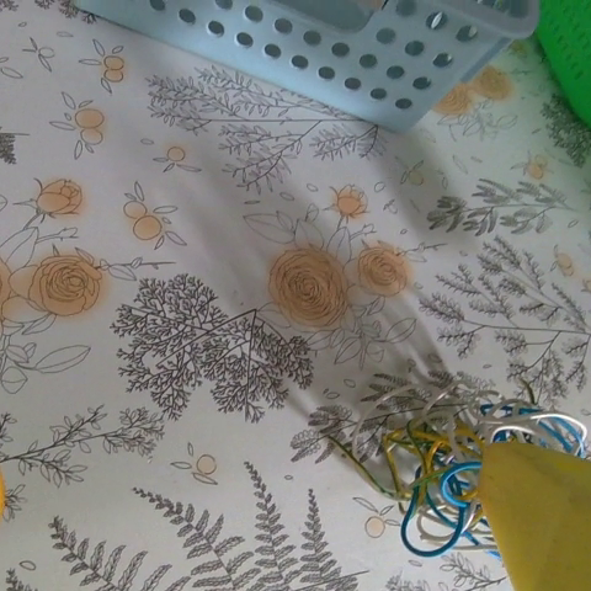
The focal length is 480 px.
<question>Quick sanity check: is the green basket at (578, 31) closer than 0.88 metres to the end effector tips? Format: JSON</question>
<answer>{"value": true}</answer>
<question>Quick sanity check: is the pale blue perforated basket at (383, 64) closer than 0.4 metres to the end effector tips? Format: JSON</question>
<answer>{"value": true}</answer>
